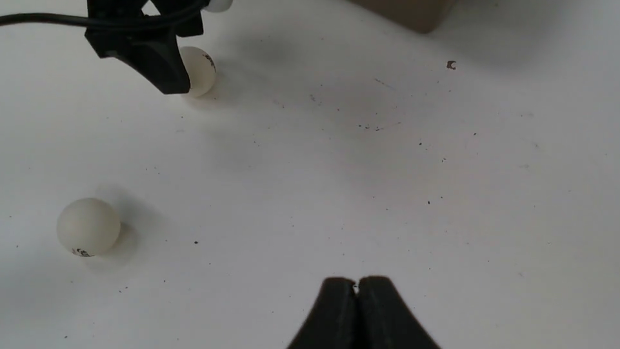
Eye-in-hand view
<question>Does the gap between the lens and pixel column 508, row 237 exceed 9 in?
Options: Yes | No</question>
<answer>Yes</answer>
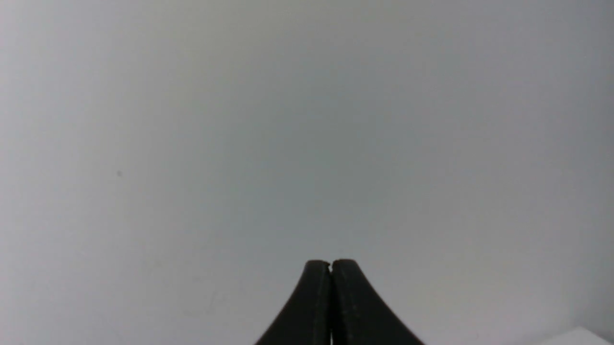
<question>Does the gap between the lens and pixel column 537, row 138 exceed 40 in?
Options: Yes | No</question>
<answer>No</answer>
